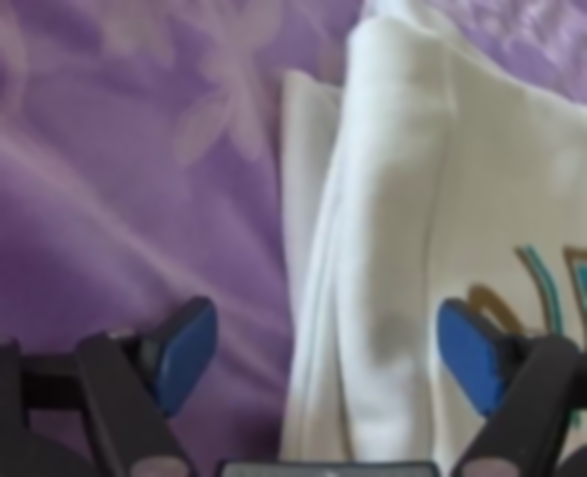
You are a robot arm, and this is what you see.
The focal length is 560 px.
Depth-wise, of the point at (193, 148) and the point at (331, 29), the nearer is the point at (193, 148).
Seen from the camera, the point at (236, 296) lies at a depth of 17 centimeters.
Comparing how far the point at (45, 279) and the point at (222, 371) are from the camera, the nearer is the point at (45, 279).
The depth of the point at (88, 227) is 14 centimeters.
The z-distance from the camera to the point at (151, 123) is 17 centimeters.
